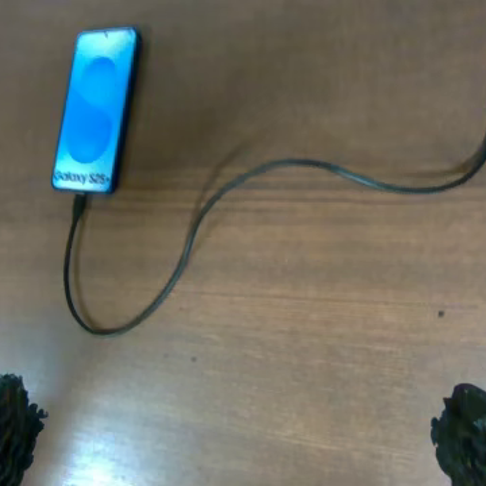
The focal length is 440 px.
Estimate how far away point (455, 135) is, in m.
0.307
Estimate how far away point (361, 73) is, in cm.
33.7
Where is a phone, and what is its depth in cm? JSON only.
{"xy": [107, 47], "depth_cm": 42.0}
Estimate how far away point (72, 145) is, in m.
0.423
